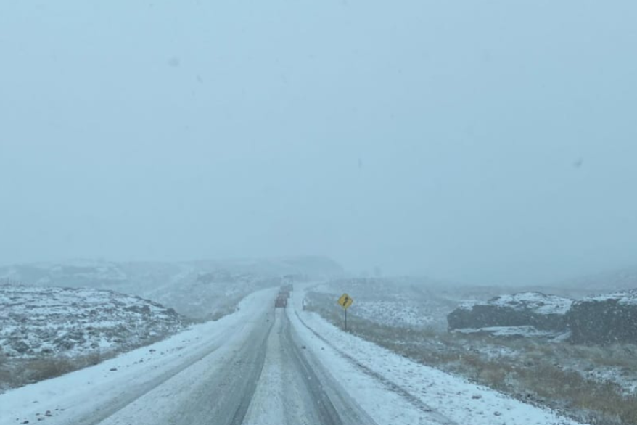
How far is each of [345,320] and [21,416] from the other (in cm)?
2478

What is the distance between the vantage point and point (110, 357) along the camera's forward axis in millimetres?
18287

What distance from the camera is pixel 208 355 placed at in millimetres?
18425

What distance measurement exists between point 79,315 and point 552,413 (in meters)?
25.2

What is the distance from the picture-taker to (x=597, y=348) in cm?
2363

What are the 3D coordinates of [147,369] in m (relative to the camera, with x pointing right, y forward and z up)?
(-5.14, 15.16, -4.74)

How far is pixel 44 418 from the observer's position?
9002 mm

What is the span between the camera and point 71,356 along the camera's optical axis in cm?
1813

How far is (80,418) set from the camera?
8.99 metres

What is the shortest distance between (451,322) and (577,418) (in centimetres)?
2716

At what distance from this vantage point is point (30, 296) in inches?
1439

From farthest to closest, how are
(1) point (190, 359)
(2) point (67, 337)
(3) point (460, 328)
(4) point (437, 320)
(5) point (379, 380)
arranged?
(4) point (437, 320) → (3) point (460, 328) → (2) point (67, 337) → (1) point (190, 359) → (5) point (379, 380)

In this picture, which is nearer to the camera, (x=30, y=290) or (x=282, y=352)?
(x=282, y=352)

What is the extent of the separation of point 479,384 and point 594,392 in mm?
2562

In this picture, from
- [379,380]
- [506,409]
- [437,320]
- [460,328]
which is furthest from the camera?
[437,320]

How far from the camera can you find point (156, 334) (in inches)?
1073

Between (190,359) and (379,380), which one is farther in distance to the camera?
(190,359)

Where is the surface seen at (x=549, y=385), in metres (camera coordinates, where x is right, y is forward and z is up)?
(5.83, 13.57, -4.42)

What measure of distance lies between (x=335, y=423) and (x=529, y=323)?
26714 mm

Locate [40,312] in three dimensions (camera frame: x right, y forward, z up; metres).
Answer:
(-15.70, 28.19, -5.66)

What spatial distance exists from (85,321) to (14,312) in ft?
15.9

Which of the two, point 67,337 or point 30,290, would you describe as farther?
point 30,290

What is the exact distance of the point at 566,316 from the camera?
2914 centimetres
